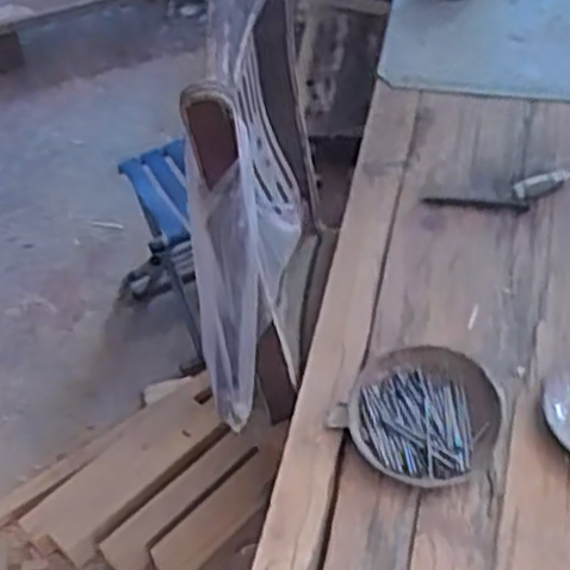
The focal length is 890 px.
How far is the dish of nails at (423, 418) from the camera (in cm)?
118.0
